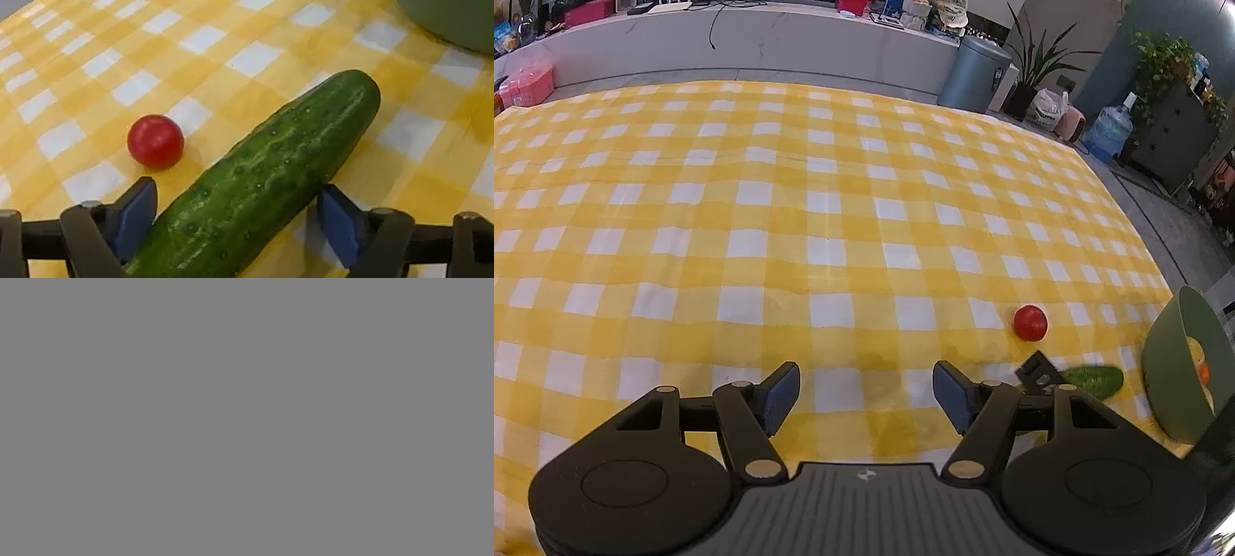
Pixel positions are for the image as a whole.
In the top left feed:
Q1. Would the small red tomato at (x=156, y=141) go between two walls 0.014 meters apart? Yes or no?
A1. No

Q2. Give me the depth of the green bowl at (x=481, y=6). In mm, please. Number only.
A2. 177

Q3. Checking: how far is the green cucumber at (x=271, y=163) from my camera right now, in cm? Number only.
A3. 14.0

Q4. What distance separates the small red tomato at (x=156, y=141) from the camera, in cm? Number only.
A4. 19.7

